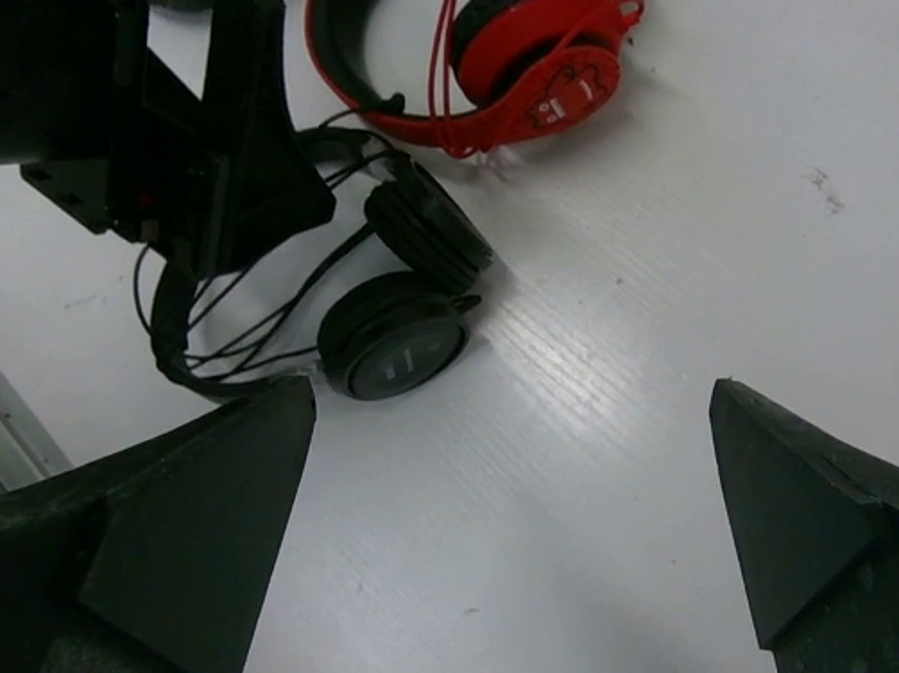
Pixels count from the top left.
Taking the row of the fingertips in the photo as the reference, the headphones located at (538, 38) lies above it.
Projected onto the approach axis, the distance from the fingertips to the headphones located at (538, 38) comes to 8.4 inches.
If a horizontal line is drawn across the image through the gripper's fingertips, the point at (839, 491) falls below it.
